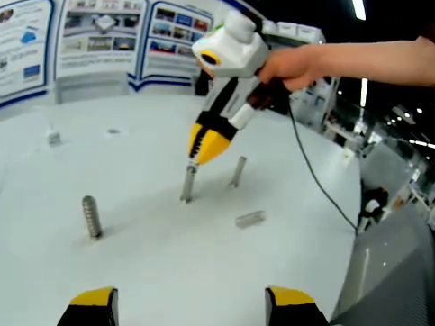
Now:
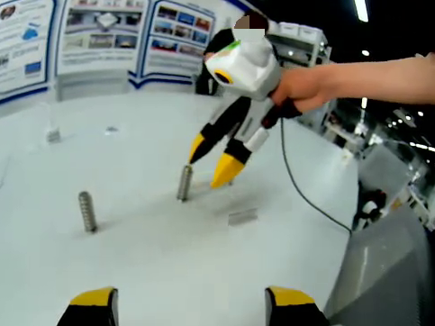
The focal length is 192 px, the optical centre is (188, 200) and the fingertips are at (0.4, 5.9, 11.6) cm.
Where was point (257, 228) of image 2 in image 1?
[262, 229]
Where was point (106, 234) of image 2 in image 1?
[111, 239]
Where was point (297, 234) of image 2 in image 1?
[303, 234]
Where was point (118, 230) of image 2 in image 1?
[122, 234]
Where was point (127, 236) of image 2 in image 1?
[132, 241]
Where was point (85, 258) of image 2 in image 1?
[89, 265]
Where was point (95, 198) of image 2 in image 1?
[99, 202]
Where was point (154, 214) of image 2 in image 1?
[158, 217]
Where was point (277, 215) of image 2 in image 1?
[282, 216]
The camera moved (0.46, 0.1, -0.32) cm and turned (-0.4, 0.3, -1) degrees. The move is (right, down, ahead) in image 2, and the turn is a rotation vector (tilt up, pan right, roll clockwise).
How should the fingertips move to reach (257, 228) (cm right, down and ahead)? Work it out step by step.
Match in image 1: (262, 229)
Lens distortion: small
Without the rotation = (262, 229) rotated by (0.4, -0.3, 1) degrees = (260, 229)
Parallax in x = 260 − 257 = 3 px, too small to triangulate
Estimated depth ≈ 27.7 cm
Right of the camera ≈ 10.5 cm
Down from the camera ≈ 4.2 cm
From the fingertips = (right, down, depth) − fingertips = (10.5, 4.2, 27.7) − (0.4, 5.9, 11.6) = (10.1, -1.7, 16.1) cm
Between the fingers? no
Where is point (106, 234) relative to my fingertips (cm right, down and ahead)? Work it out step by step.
Match in image 1: (111, 239)
Lens distortion: small
Without the rotation = (111, 239) rotated by (0.4, -0.3, 1) degrees = (109, 236)
Parallax in x = 109 − 106 = 3 px, too small to triangulate
Estimated depth ≈ 21.9 cm
Right of the camera ≈ -10.2 cm
Down from the camera ≈ 4.2 cm
From the fingertips = (right, down, depth) − fingertips = (-10.2, 4.2, 21.9) − (0.4, 5.9, 11.6) = (-10.6, -1.7, 10.3) cm
Between the fingers? no
